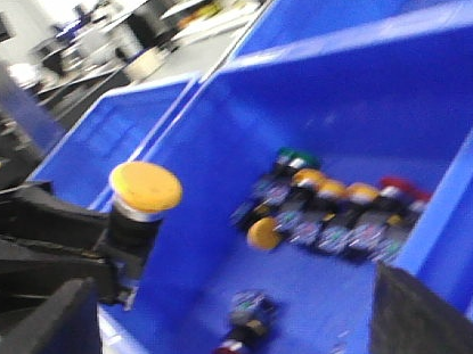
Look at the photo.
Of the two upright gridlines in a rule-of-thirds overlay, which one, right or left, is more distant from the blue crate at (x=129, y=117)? Right.
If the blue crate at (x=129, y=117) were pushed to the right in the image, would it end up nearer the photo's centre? Yes.
